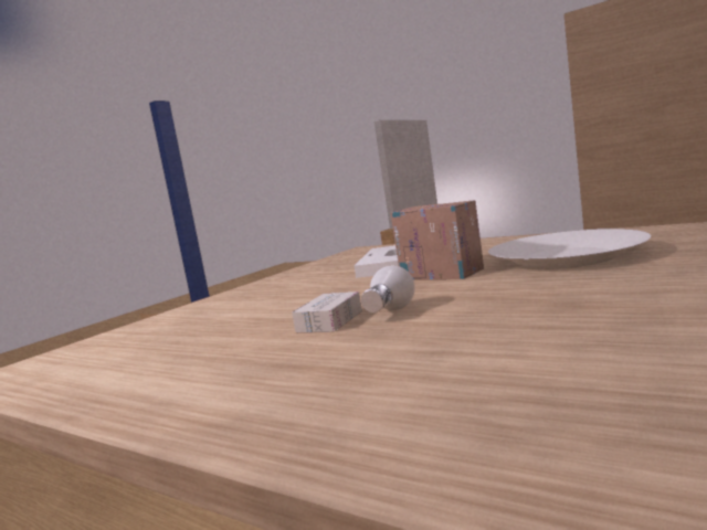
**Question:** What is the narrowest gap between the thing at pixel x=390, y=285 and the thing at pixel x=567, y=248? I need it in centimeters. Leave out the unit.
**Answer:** 15

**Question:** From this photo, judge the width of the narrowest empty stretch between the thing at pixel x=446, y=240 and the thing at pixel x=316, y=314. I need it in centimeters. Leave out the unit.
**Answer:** 15

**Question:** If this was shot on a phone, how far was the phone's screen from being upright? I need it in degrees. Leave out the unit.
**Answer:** 9

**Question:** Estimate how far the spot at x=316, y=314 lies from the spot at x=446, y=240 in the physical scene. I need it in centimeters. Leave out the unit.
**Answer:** 23

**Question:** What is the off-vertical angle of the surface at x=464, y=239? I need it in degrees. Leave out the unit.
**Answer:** 1

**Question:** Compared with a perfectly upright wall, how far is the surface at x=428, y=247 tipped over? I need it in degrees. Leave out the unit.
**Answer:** 0

